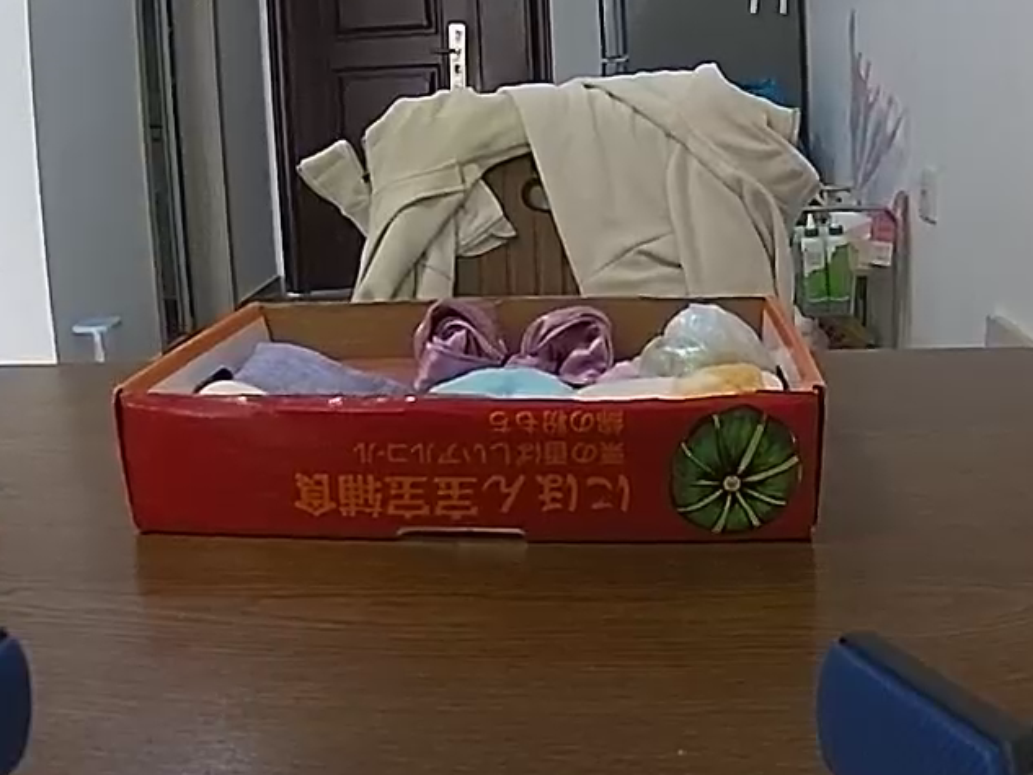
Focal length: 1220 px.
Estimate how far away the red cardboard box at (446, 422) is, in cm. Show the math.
True size ≈ 31.8 cm
Endpoints: (118, 426), (821, 419)
Apparent size = √((821 - 118)² + (426 - 419)²) = 703 px
Distance = focal length · true size / apparent size = 1220 · 31.8 / 703 = 55.2 cm
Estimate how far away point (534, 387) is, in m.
0.66
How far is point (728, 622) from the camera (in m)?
0.45
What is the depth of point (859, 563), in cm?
49.6
